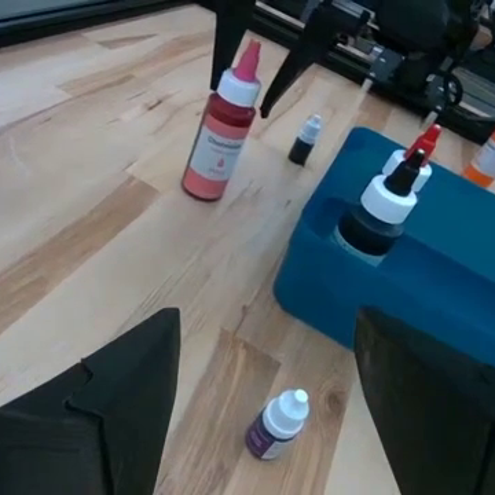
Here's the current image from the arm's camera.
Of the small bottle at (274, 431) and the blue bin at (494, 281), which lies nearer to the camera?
The small bottle.

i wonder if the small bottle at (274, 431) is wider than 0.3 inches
Yes.

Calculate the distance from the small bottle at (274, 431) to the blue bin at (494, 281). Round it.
Around 30 centimetres.

